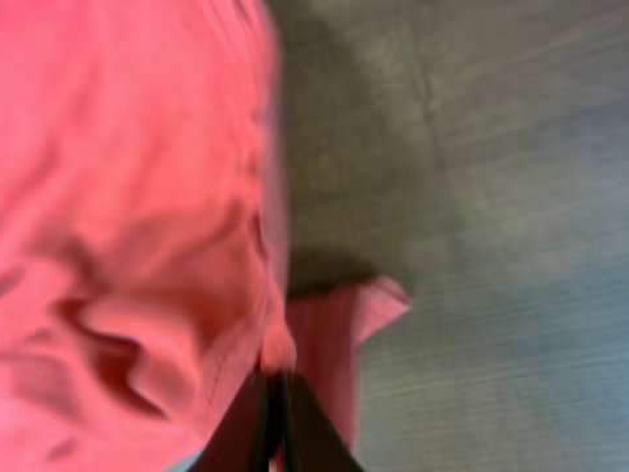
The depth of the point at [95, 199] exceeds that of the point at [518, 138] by 2.5 cm.
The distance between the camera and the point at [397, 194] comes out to 16.2 cm.
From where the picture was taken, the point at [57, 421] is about 18.4 cm away.
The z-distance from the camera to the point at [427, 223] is 16.1 cm.
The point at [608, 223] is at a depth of 15.2 cm.
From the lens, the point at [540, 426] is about 15.8 cm away.
